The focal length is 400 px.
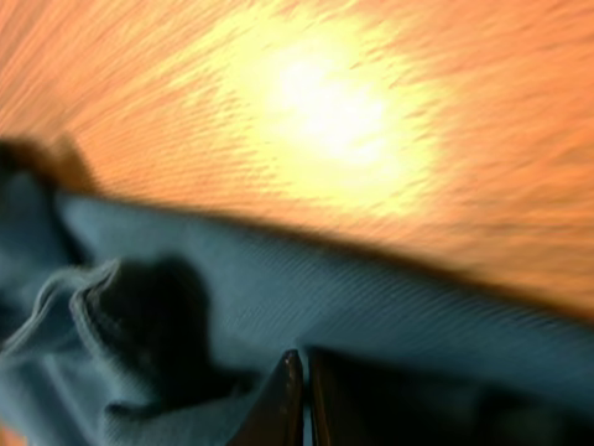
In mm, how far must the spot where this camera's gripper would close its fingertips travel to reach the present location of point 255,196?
46

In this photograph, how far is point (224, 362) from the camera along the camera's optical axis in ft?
0.386

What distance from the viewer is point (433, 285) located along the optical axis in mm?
72

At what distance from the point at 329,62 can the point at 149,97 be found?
7.3 cm

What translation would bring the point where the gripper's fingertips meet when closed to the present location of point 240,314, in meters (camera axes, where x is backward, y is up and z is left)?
(-0.012, 0.011, 0.019)

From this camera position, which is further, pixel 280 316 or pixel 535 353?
pixel 280 316

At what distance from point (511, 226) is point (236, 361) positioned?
0.081 meters

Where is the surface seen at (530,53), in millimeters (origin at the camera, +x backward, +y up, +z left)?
(-58, 25, -35)

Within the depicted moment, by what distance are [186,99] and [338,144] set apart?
5.5 centimetres

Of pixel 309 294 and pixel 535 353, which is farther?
pixel 309 294

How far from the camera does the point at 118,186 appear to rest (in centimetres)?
16.0

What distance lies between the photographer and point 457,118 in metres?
0.068

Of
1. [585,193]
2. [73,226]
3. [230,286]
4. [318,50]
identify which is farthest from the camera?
[73,226]

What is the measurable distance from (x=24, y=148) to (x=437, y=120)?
0.235 meters

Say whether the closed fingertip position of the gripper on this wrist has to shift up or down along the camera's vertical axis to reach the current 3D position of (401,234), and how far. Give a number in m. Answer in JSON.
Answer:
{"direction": "up", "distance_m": 0.032}

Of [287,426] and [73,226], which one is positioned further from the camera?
[73,226]

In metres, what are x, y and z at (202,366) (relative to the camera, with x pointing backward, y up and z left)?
(-0.126, -0.044, 0.029)

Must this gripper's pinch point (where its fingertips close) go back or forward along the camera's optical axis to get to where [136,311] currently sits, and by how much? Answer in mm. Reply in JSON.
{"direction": "forward", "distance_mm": 26}

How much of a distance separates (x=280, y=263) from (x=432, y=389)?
0.139ft

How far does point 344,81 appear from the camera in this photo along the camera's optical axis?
8.1 centimetres

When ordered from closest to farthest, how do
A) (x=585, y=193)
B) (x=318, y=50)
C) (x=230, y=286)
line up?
(x=585, y=193), (x=318, y=50), (x=230, y=286)

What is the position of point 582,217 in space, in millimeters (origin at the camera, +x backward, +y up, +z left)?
(-59, 1, -44)

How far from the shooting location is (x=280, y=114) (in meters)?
0.095

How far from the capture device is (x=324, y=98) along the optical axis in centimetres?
8.5

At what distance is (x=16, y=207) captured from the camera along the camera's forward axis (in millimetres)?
173

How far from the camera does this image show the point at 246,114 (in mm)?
102

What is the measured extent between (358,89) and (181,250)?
0.237 ft
